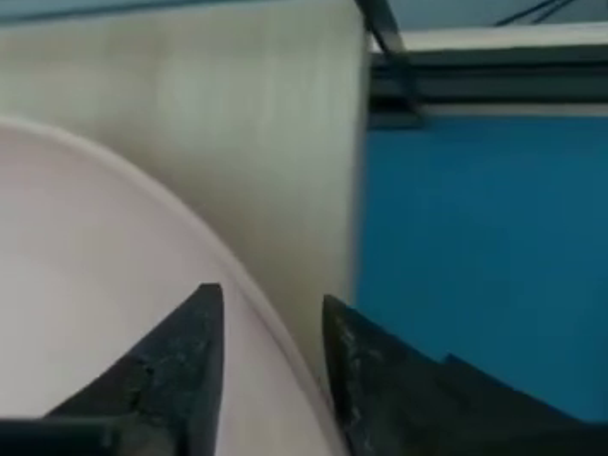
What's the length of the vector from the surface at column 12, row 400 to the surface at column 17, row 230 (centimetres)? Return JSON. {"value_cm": 5.2}
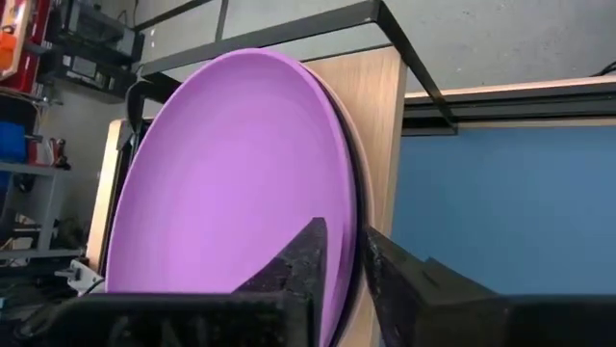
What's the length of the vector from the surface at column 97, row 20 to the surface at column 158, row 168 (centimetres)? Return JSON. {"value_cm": 283.1}
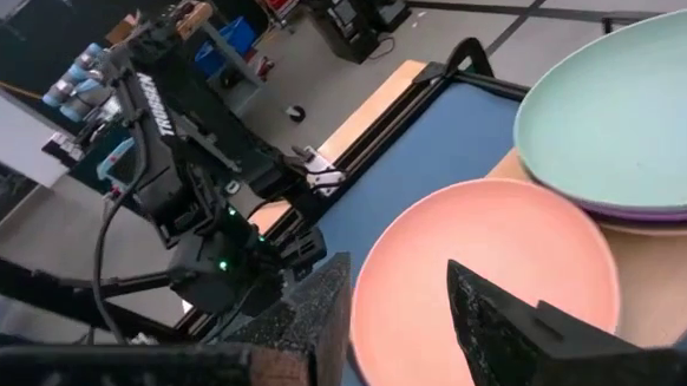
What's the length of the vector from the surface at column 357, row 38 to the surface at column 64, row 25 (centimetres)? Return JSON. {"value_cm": 298.9}
